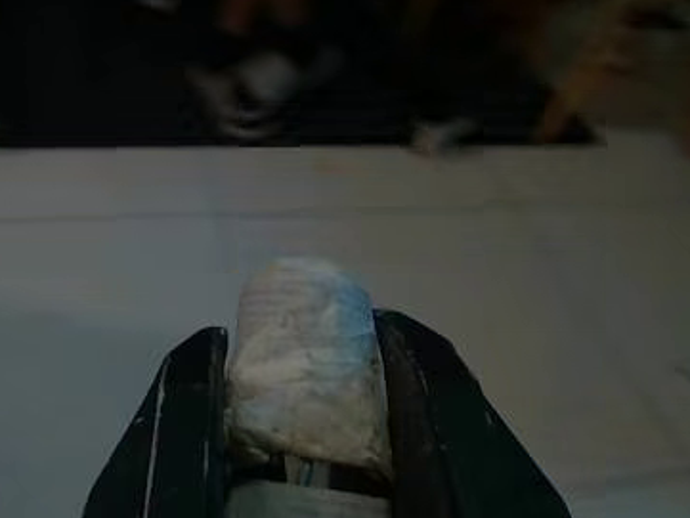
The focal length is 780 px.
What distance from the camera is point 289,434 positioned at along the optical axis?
3.34 inches

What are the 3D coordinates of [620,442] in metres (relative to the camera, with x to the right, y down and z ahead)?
(0.345, 0.232, 1.047)

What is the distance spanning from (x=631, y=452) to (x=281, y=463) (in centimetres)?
104.1

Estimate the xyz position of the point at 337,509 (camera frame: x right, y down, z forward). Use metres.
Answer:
(-0.001, 0.025, 0.080)

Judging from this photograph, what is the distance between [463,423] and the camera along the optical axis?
0.268ft

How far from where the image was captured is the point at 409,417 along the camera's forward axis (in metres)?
0.085

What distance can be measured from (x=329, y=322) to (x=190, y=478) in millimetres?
30

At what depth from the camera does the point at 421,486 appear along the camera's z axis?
0.254 feet

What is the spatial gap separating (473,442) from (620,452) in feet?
3.388

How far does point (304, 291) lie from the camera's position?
10.3 centimetres

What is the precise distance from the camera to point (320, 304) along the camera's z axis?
10.0 centimetres

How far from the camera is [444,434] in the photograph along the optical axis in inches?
3.11

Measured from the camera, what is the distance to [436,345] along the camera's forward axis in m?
0.095

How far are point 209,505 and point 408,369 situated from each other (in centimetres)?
2.9

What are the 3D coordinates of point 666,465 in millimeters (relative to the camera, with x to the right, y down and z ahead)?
(394, 255, 1031)

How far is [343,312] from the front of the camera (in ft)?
0.329

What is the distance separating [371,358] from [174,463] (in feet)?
0.094
